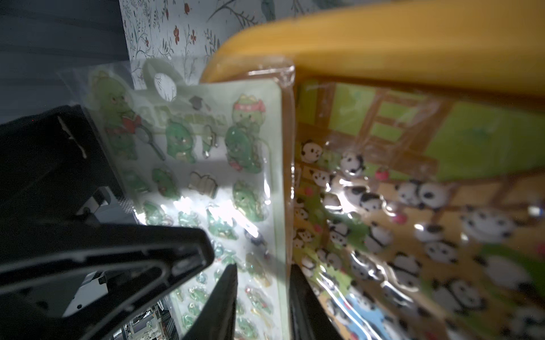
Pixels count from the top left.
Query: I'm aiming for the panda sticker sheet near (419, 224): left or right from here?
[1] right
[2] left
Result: 1
